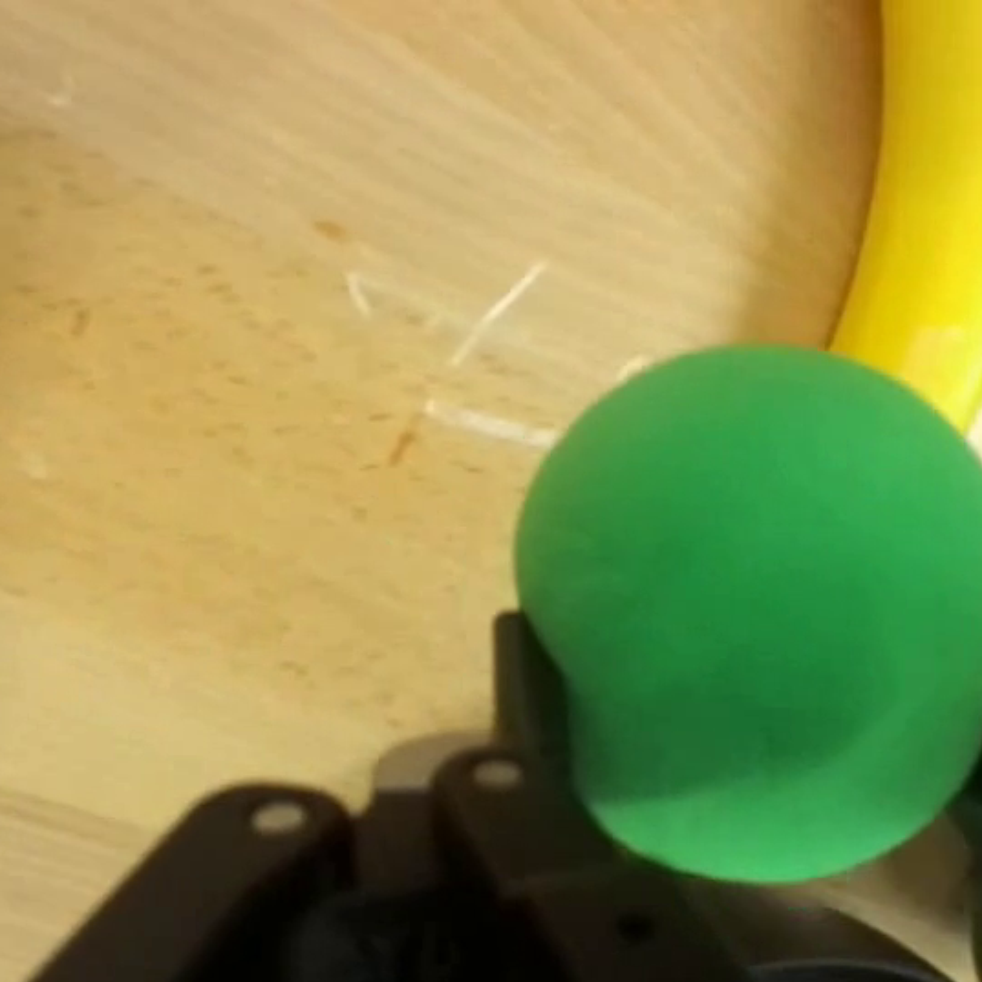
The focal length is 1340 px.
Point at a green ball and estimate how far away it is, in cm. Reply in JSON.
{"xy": [761, 545], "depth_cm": 14.1}
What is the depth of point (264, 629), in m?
0.286
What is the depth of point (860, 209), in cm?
28.2
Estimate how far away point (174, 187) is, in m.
0.251
